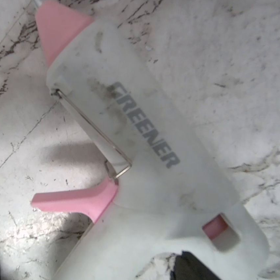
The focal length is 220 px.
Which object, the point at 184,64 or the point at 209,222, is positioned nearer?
the point at 209,222

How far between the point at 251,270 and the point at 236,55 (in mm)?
106

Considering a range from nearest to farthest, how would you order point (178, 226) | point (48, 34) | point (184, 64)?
1. point (48, 34)
2. point (178, 226)
3. point (184, 64)

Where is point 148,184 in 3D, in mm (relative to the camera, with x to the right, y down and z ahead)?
(3, 19, 108)

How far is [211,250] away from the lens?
0.12m

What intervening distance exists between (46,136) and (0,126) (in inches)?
1.25

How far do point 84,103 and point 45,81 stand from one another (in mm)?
51

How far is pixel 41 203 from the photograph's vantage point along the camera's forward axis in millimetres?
111

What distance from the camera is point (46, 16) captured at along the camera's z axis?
96 mm

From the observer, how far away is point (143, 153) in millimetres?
103

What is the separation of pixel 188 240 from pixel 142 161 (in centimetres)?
4.5

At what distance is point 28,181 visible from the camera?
13.6 centimetres

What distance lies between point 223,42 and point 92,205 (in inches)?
4.44

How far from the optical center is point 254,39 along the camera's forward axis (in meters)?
0.15

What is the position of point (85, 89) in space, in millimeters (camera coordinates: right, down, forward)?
(-23, -20, 92)

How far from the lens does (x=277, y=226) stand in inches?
6.94

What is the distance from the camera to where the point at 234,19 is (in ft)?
0.47

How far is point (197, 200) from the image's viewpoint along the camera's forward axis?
0.11m

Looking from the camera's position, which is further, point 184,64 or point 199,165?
point 184,64

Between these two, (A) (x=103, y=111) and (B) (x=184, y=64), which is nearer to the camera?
(A) (x=103, y=111)

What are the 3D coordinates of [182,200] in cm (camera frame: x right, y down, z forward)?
(1.8, 2.6, 11.2)

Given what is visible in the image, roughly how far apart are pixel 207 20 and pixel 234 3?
0.02 m

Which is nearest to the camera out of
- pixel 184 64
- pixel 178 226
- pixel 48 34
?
pixel 48 34
